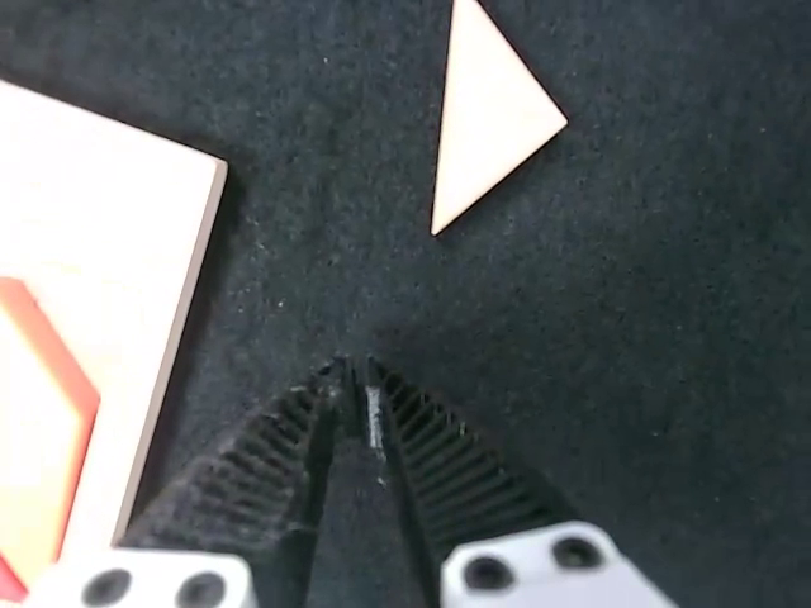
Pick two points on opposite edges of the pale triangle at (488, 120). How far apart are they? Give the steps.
Actual size ~ 2.5 cm
Opposite edges: (442, 116), (564, 127)
Size in the image = sqrt((564 - 442)**2 + (127 - 116)**2) = 122 px
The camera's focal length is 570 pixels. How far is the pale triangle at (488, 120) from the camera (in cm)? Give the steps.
Depth = focal length * actual size / size in the image = 570 * 2.5 / 122 = 11.7 cm
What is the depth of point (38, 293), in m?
0.127
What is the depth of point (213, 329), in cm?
12.9
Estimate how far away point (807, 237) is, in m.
0.129
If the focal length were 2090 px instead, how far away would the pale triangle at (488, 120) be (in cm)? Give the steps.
Depth = focal length * actual size / size in the image = 2090 * 2.5 / 122 = 42.8 cm
